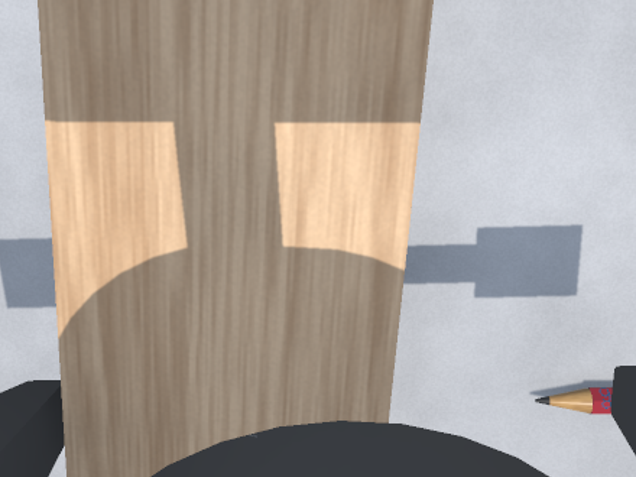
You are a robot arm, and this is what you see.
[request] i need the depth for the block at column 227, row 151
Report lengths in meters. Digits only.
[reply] 0.101
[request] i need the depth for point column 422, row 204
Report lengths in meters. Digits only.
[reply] 0.183
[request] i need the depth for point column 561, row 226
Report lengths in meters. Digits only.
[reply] 0.184
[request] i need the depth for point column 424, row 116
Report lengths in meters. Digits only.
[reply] 0.175
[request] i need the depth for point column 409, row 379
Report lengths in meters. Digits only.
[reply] 0.201
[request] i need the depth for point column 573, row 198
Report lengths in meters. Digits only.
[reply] 0.182
